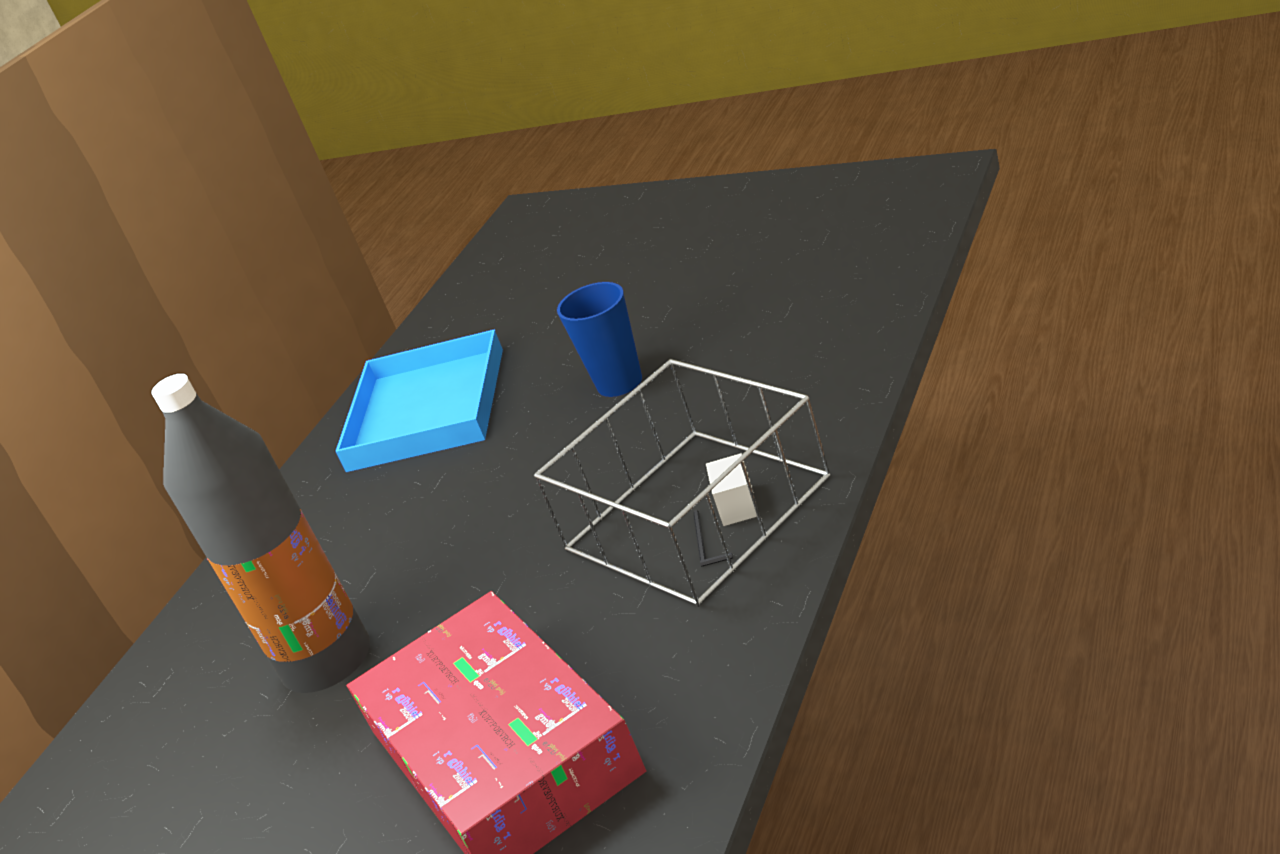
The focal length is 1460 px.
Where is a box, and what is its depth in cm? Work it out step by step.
Position in the image: (497, 731)
Opposite edges: (415, 787), (574, 671)
Span in the image = √((574 - 415)² + (787 - 671)²) = 197 px
Physical span ≈ 14.8 cm
Depth = focal length × physical span / span in the image = 1460 × 14.8 / 197 = 109.7 cm
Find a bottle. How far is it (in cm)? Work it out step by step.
Position in the image: (258, 542)
Opposite edges: (207, 557), (297, 503)
Span in the image = √((297 - 207)² + (557 - 503)²) = 105 px
Physical span ≈ 8.6 cm
Depth = focal length × physical span / span in the image = 1460 × 8.6 / 105 = 119.6 cm
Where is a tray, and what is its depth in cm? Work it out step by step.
Position in the image: (421, 401)
Opposite edges: (347, 417), (495, 383)
Span in the image = √((495 - 347)² + (417 - 383)²) = 152 px
Physical span ≈ 17.6 cm
Depth = focal length × physical span / span in the image = 1460 × 17.6 / 152 = 169.1 cm
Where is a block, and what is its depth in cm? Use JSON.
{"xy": [731, 492], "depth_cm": 130.7}
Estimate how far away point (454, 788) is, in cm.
107.3
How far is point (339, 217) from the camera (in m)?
2.222
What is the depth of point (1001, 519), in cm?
232.6
